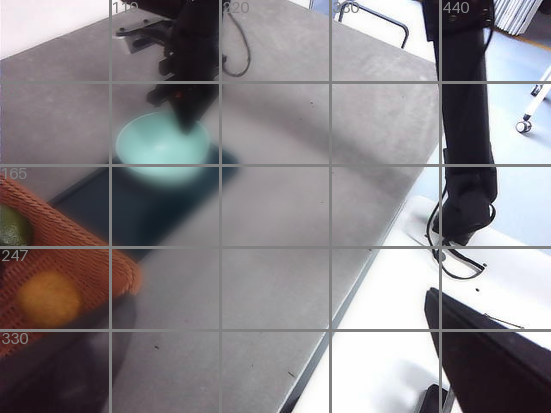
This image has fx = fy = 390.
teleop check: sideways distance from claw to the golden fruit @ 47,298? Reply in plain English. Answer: The side-to-side move that centers the gripper on the golden fruit @ 47,298 is 25.1 cm left.
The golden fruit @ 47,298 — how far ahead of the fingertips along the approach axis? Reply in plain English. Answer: Moving straight along its axis, the tool tip reaches the level of the golden fruit @ 47,298 after 25.3 cm.
